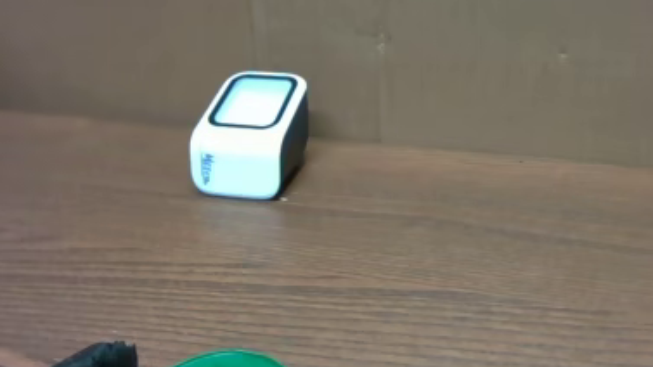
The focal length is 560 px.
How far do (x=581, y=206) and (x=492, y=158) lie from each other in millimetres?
128

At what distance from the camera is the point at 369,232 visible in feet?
1.581

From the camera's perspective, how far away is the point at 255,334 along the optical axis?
1.243 ft

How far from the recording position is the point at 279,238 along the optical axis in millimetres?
483

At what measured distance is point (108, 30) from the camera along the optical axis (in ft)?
2.356

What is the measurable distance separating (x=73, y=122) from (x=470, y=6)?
0.522 m

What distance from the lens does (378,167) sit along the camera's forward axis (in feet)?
1.971

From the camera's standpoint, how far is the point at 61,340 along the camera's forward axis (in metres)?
0.390

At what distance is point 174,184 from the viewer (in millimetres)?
587

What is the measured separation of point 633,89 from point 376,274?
33.7 centimetres

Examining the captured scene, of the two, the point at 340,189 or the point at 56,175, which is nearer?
the point at 340,189

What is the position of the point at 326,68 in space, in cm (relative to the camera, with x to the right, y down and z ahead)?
(0.2, -13.1, 64.0)

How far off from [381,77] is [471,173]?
5.89 inches

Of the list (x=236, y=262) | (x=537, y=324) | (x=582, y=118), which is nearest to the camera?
(x=537, y=324)

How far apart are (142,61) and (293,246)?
0.378 metres

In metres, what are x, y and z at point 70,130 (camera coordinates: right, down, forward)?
(-0.312, -0.066, 0.740)

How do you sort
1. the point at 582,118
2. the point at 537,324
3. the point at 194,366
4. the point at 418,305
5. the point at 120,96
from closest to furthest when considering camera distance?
1. the point at 194,366
2. the point at 537,324
3. the point at 418,305
4. the point at 582,118
5. the point at 120,96

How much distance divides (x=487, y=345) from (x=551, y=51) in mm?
334

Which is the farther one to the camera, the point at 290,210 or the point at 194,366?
the point at 290,210

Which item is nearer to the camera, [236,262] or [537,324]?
[537,324]

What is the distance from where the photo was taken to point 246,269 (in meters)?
0.447

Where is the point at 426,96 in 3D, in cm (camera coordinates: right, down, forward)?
(11.3, -9.7, 61.4)

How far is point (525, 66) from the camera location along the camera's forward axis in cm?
56.2
